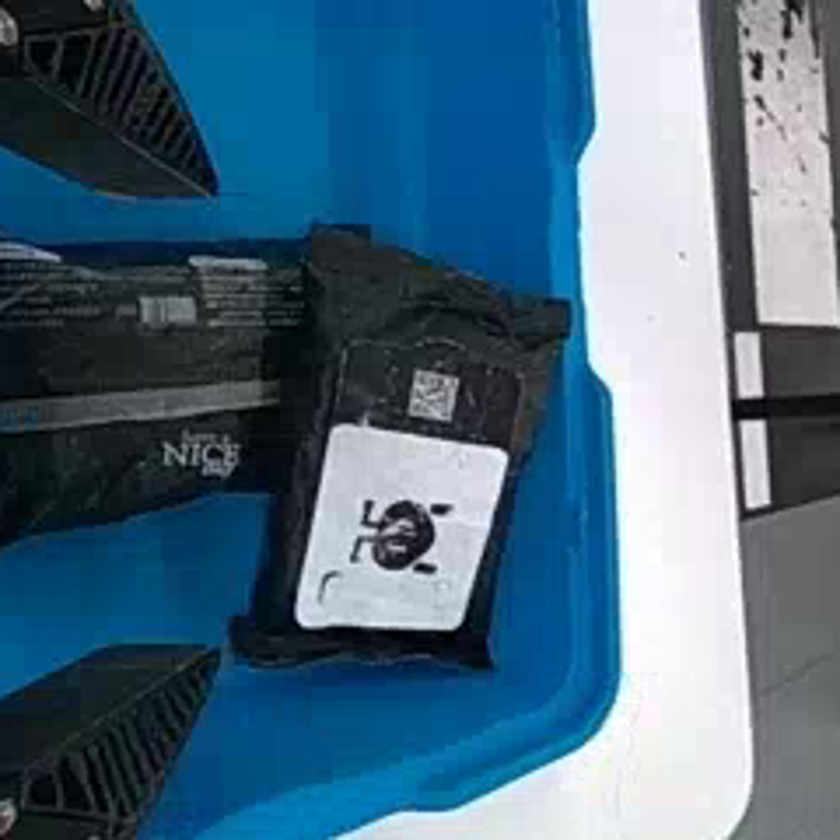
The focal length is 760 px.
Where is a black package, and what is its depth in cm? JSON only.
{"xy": [432, 348], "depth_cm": 22.3}
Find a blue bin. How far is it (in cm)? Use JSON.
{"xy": [390, 113], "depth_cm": 28.6}
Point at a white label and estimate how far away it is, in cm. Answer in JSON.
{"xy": [411, 488], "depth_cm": 23.0}
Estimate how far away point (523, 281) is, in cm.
26.5
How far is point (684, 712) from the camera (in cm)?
39.3
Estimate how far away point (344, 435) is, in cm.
21.5
